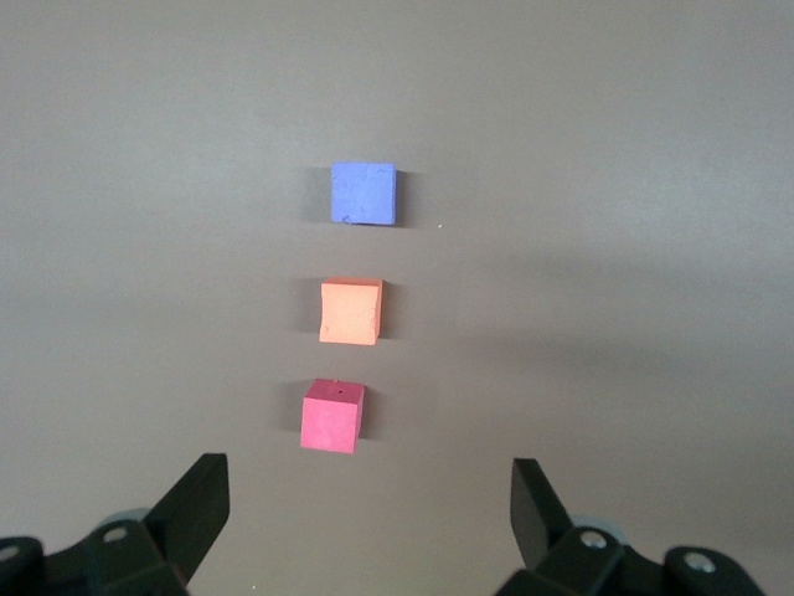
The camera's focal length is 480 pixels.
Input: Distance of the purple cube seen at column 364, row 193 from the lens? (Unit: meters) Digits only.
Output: 0.47
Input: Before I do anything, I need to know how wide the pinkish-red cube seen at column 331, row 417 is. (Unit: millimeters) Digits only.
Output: 66
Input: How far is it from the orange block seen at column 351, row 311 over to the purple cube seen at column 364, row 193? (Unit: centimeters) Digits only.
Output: 12
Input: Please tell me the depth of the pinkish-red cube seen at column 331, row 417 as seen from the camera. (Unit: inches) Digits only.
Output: 21
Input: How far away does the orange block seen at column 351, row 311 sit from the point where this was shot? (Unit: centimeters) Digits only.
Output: 50
